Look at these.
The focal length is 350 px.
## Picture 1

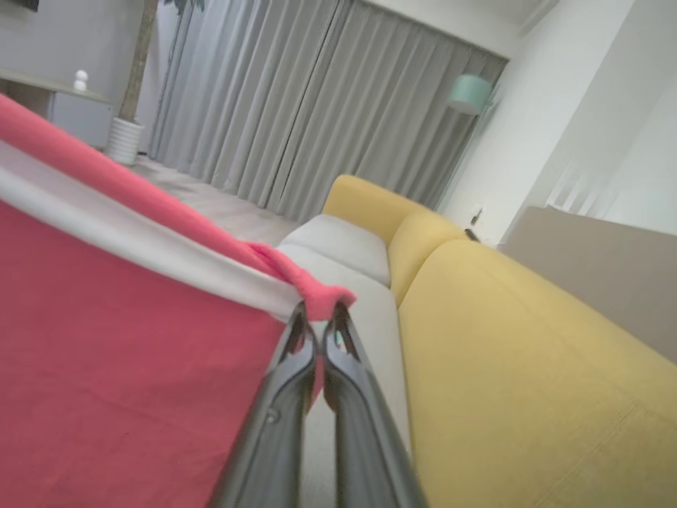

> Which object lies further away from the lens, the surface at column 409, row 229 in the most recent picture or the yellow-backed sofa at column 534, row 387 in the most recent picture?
surface at column 409, row 229 in the most recent picture
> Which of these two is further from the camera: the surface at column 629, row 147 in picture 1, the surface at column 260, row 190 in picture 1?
surface at column 260, row 190 in picture 1
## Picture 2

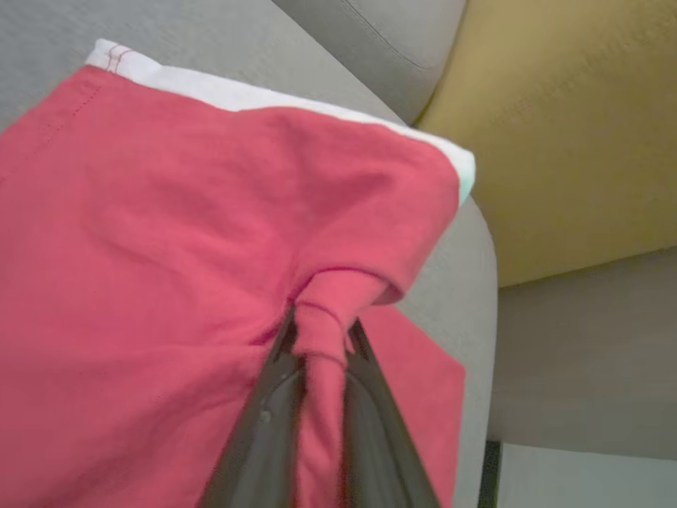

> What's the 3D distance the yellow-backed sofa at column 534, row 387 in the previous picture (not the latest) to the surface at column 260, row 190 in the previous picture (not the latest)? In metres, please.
3.38
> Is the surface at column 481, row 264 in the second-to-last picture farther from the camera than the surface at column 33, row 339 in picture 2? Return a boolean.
true
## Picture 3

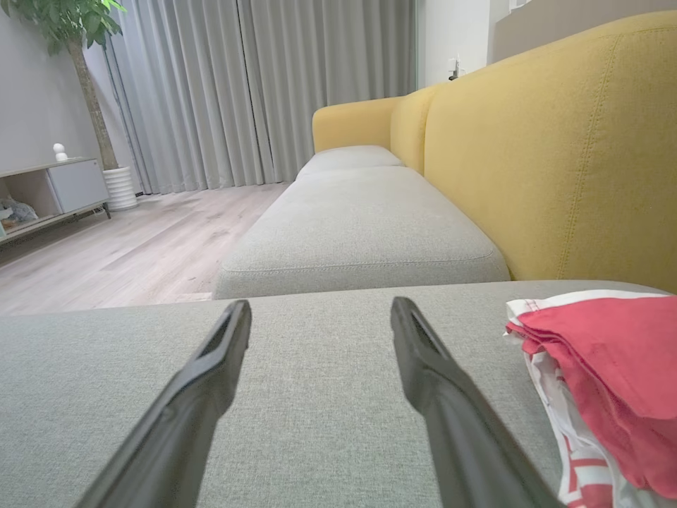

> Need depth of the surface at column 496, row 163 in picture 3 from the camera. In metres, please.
0.75
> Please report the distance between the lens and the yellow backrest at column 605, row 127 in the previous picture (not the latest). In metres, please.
0.36
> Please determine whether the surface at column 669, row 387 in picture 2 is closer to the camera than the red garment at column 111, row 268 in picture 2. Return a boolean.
false
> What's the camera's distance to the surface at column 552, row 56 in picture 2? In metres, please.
0.37
